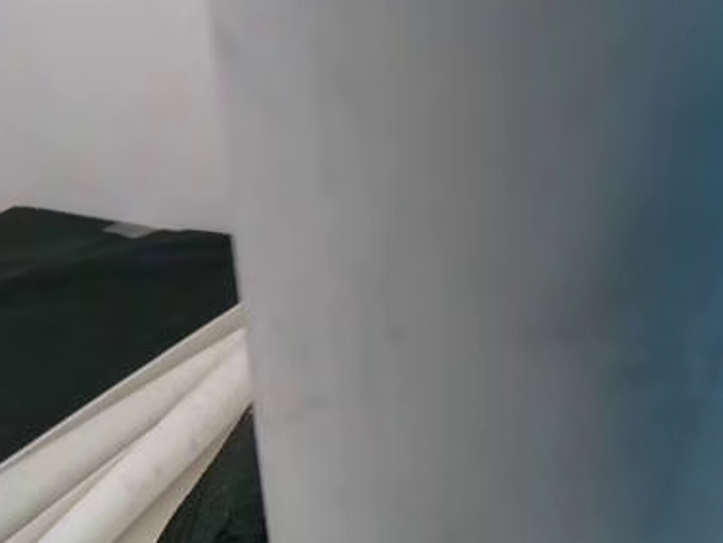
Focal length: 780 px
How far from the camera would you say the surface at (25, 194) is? It's about 81.3 cm away.
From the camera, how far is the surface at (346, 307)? Roughly 5.4 cm.
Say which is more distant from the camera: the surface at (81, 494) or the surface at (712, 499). the surface at (81, 494)
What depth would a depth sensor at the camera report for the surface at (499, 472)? 5.3 cm from the camera.
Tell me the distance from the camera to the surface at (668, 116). 4.4 cm or so.
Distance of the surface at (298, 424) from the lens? That's 6.1 cm.
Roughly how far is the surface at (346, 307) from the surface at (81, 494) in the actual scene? 42.6 cm or so.
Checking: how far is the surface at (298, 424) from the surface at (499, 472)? Approximately 1.6 cm.
